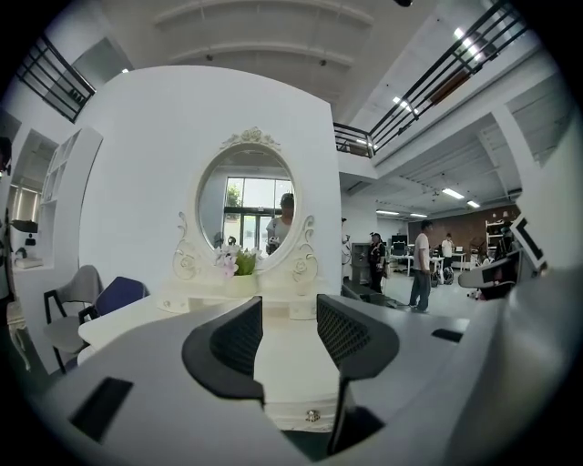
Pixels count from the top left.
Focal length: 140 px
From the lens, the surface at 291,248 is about 582 mm away.
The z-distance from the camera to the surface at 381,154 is 2296 mm.
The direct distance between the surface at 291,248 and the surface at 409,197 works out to 5050 mm.
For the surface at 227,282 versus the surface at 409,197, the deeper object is the surface at 409,197.
